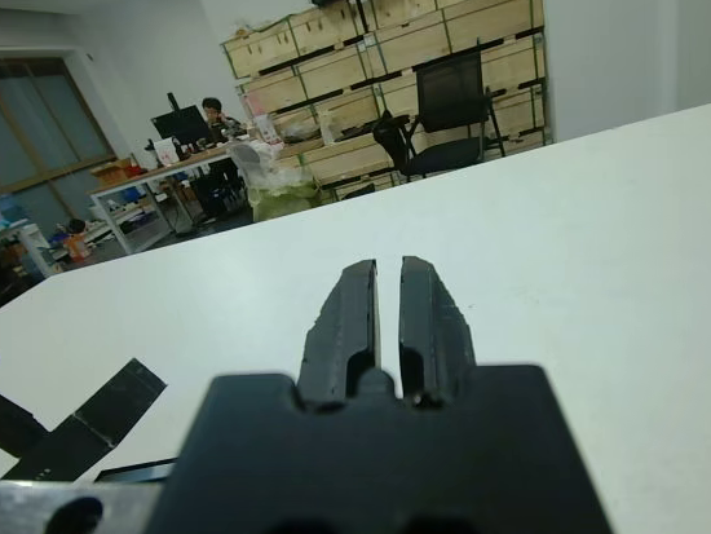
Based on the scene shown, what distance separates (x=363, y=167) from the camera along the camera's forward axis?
7.883ft

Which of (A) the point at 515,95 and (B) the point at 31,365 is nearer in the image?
(B) the point at 31,365

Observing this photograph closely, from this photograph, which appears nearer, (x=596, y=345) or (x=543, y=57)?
(x=596, y=345)

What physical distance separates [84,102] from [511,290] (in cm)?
544.8

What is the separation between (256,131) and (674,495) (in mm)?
2948

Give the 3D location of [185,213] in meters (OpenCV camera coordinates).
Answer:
(-1.662, -0.516, 3.950)

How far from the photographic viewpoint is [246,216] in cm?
344.3

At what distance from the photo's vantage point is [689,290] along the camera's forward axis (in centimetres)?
22.7

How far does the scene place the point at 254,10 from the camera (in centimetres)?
256.8

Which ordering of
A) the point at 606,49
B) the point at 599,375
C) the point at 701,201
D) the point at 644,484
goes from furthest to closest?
1. the point at 606,49
2. the point at 701,201
3. the point at 599,375
4. the point at 644,484

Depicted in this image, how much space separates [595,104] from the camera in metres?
2.002

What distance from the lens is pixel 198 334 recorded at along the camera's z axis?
1.326 feet

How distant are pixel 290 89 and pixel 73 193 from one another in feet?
9.645

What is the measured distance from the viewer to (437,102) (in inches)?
84.72

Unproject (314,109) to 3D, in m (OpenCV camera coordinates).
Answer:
(-0.265, -1.042, 2.619)

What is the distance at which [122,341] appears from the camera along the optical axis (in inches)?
17.69

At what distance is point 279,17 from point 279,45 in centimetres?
19.1
